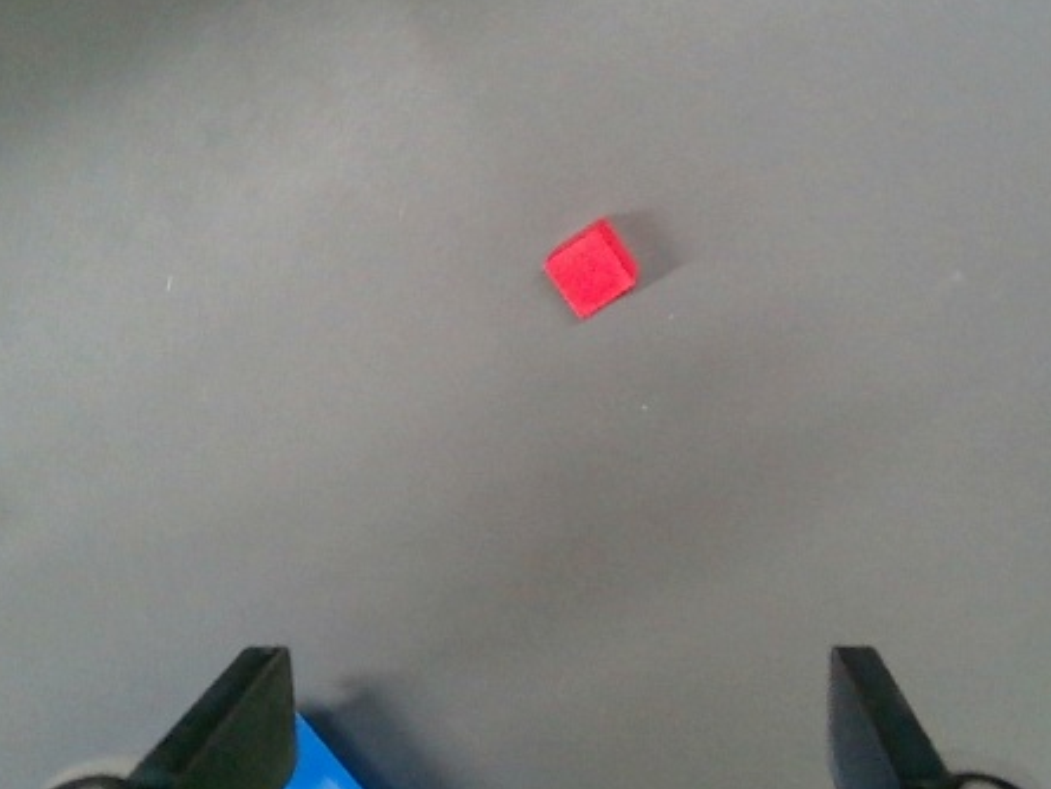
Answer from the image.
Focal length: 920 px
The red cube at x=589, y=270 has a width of 1.6 inches.
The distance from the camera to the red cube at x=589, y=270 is 19.3 inches.
